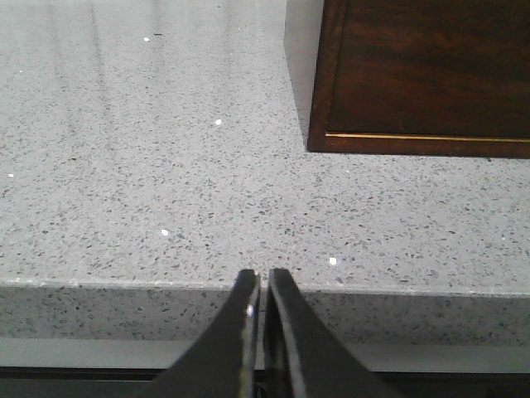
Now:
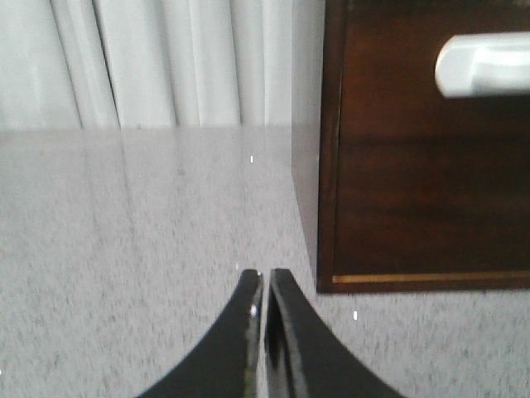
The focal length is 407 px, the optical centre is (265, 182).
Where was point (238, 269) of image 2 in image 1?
[219, 125]
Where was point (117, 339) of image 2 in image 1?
[77, 178]
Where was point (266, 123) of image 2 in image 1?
out of view
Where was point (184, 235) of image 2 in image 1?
[159, 91]
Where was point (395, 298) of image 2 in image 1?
[392, 159]
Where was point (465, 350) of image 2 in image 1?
[466, 207]
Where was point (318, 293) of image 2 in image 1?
[308, 151]
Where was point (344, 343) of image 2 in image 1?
[334, 195]
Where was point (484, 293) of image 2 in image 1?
[488, 159]
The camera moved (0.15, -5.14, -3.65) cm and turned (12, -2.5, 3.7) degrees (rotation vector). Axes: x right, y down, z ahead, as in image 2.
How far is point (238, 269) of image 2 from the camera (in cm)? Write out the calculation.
Match in image 1: (219, 125)
Lens distortion: small
Without the rotation = (219, 125) rotated by (-12, 2.5, -3.7) degrees = (236, 213)
Parallax in y = 213 - 269 = -56 px
Pixels from centre = 213 - 182 = 31 px
Depth = (focal length * move down - pixels from centre * move ahead) / parallax = (407 * (-5.14) - 31 * (-3.65)) / (-56) = (-2091.98 - (-113.15)) / (-56) = -1978.83 / (-56) = 35.3 cm
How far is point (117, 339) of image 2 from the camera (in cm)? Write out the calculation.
Match in image 1: (77, 178)
Lens distortion: small
Without the rotation = (77, 178) rotated by (-12, 2.5, -3.7) degrees = (97, 275)
Parallax in y = 275 - 339 = -64 px
Pixels from centre = 275 - 182 = 93 px
Depth = (focal length * move down - pixels from centre * move ahead) / parallax = (407 * (-5.14) - 93 * (-3.65)) / (-64) = (-2091.98 - (-339.45)) / (-64) = -1752.53 / (-64) = 27.4 cm
